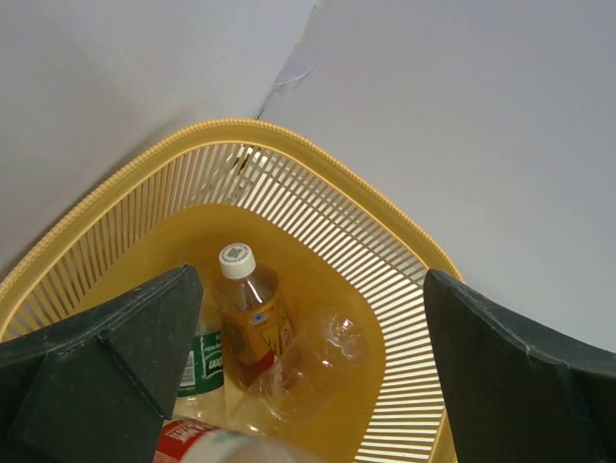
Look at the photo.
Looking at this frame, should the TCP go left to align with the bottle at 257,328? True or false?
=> True
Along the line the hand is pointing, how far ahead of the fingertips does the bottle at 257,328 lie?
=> Roughly 100 mm.
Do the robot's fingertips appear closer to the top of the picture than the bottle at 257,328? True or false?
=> True.
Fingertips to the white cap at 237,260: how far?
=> I'd put it at 244 mm.
